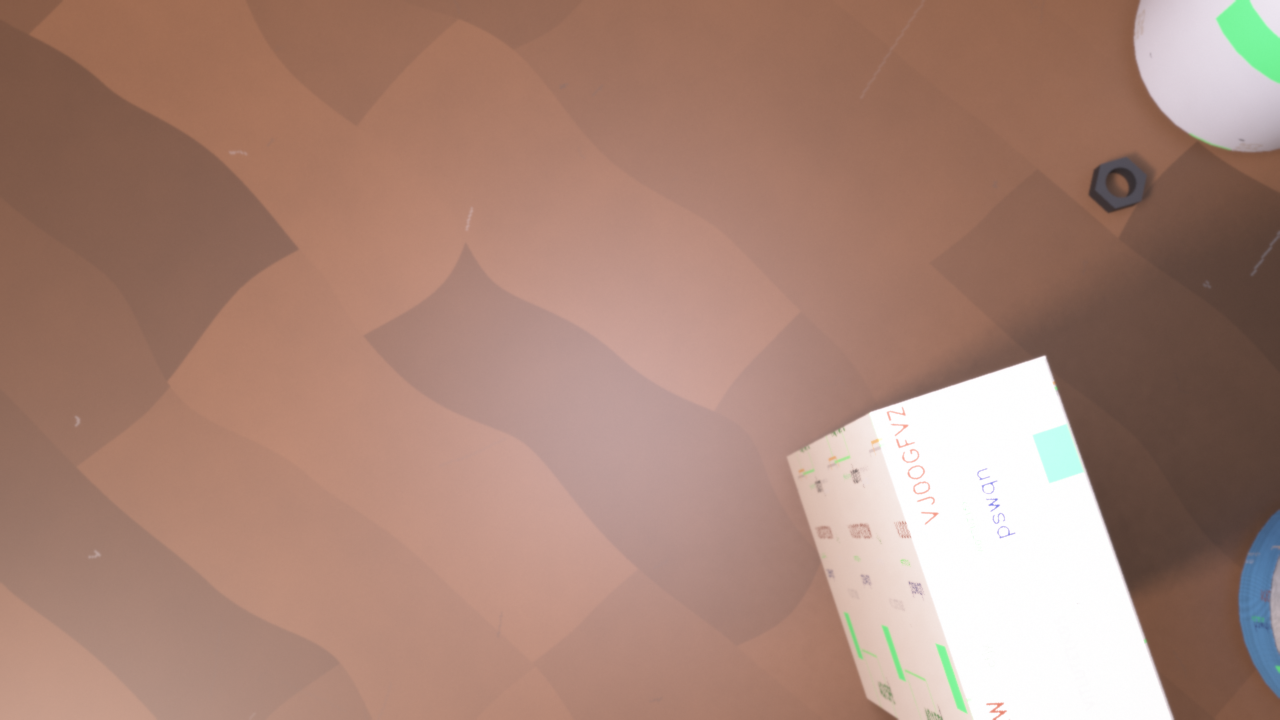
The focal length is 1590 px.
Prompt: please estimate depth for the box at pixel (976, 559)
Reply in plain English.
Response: About 347 mm from the camera.

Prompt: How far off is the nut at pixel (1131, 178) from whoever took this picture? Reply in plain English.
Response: The camera is 545 mm from the nut at pixel (1131, 178).

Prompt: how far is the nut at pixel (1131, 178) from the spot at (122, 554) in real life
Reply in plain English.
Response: roughly 364 mm

